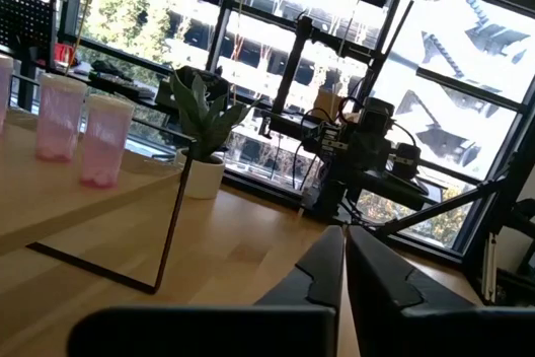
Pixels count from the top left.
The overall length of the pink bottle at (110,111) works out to 6.5 centimeters.
